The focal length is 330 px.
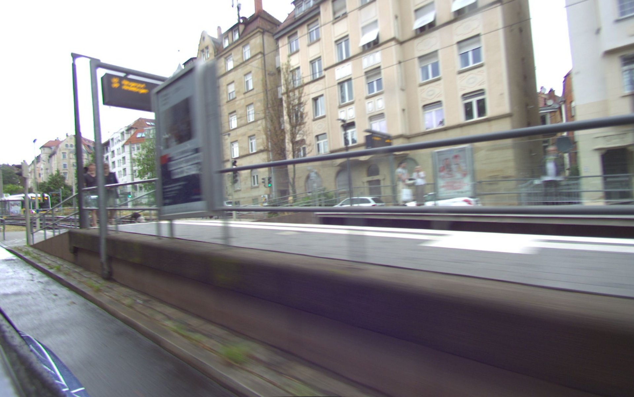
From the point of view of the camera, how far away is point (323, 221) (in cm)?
549

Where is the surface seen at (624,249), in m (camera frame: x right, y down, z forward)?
(2.20, 0.36, 2.32)

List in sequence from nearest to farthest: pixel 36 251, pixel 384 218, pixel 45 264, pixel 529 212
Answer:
pixel 45 264 → pixel 529 212 → pixel 36 251 → pixel 384 218

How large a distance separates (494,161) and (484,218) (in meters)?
11.1

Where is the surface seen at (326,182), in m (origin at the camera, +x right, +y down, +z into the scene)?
(0.12, -0.12, 2.77)

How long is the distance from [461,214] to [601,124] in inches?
485

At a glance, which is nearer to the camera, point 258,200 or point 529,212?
point 258,200

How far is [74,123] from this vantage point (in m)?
7.60

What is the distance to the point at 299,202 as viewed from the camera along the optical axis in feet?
9.63

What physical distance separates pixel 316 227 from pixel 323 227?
0.10 m

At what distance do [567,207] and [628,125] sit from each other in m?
12.0

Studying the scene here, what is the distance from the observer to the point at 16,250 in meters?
10.1

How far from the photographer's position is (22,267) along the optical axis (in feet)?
25.6

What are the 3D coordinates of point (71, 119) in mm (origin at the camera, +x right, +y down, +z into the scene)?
(-5526, -1732, 7572)

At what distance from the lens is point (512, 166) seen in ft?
62.5

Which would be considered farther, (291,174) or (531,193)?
(291,174)

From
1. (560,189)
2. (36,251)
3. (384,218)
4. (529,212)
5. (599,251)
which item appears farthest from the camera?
(384,218)

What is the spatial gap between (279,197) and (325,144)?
0.73 meters

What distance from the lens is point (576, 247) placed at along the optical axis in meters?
2.54

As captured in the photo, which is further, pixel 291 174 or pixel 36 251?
pixel 36 251

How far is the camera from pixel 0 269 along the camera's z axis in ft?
24.6

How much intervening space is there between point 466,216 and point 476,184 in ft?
8.29

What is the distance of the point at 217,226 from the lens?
17.9ft
